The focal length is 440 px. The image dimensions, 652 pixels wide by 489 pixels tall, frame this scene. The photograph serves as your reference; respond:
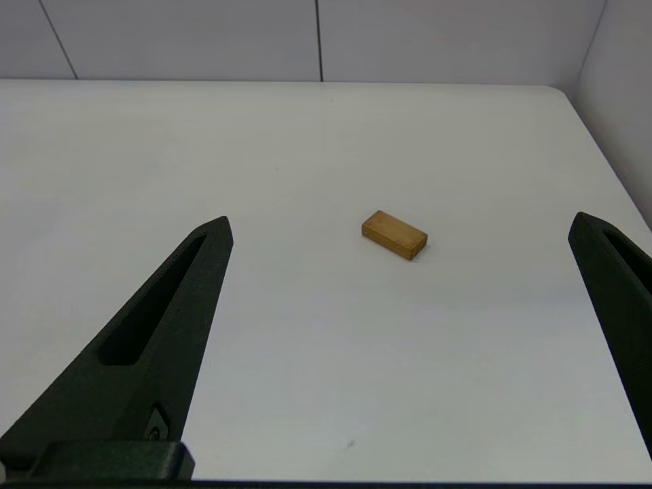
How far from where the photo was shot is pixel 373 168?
21.28 inches

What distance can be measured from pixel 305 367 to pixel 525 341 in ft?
0.587

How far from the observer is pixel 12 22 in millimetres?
700

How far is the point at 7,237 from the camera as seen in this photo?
0.478m

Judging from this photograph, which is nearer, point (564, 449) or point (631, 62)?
point (564, 449)

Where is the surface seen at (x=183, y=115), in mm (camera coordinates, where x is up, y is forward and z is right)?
(189, 663, -208)

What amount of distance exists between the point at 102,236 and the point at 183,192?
0.098 metres

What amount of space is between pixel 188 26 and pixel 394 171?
402 mm

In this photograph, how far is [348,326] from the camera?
367 millimetres

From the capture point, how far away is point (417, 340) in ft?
1.157

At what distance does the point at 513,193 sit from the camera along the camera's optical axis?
490 mm

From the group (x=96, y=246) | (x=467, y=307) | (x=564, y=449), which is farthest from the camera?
(x=96, y=246)

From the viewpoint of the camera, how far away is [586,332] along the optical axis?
34.7cm

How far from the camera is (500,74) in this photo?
682mm

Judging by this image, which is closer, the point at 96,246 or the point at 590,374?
the point at 590,374

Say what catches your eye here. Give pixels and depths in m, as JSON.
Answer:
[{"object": "rectangular block", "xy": [394, 235], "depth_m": 0.420}]

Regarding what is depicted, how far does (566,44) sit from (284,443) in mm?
680

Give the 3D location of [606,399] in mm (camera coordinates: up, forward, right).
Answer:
(-114, 305, 206)
